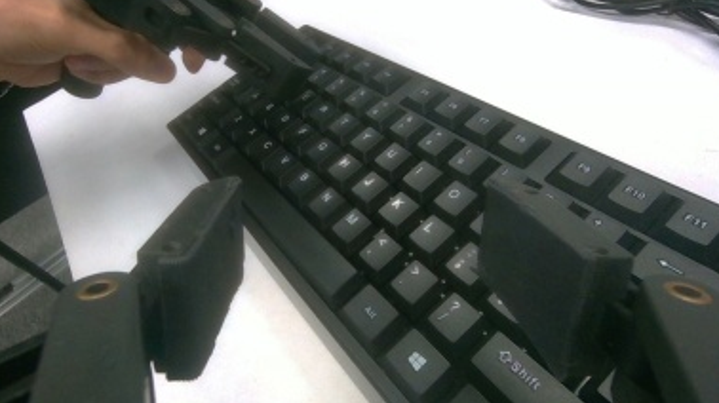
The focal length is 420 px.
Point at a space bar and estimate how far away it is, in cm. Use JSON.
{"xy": [324, 267], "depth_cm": 17.2}
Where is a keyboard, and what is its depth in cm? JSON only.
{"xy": [366, 158], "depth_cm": 20.4}
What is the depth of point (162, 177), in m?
0.273
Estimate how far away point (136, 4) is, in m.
0.177
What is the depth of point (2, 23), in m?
0.204
